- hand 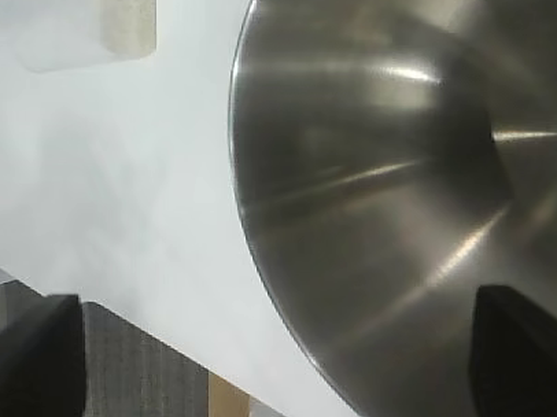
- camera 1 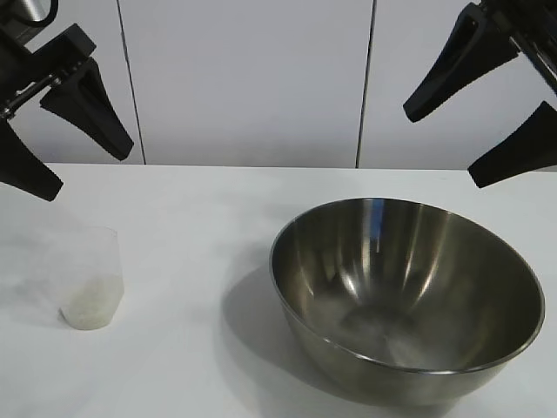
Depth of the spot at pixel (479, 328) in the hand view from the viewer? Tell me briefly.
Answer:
Its depth is about 12.0 centimeters.
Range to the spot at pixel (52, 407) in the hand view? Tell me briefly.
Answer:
Estimated at 10.7 centimeters.
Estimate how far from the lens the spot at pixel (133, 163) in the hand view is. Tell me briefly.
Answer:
It's about 35.8 centimeters away.
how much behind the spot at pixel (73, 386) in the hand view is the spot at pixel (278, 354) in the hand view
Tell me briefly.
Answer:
Looks like 19.7 centimeters.
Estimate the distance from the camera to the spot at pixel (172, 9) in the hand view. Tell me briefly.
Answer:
31.2 centimeters from the camera.
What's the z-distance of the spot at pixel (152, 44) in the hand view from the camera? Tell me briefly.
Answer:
Close to 32.3 centimeters.
